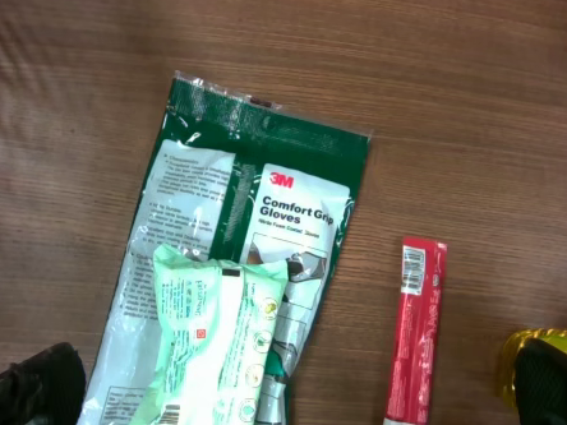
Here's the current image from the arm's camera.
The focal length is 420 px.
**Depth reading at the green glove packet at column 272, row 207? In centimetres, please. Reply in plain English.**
Seen from the camera, the green glove packet at column 272, row 207 lies at a depth of 27.1 cm.

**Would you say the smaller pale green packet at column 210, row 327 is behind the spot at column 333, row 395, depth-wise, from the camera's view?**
No

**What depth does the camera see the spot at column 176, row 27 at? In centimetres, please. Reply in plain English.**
Relative to the camera, the spot at column 176, row 27 sits at a depth of 29.9 cm.

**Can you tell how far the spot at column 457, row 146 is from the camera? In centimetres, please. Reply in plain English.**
Along the camera's viewing axis, the spot at column 457, row 146 is 30.4 cm out.

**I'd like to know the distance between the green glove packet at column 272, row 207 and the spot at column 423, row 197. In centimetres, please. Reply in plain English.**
Measured point to point, the green glove packet at column 272, row 207 and the spot at column 423, row 197 are 11.1 cm apart.

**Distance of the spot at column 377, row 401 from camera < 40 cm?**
Yes

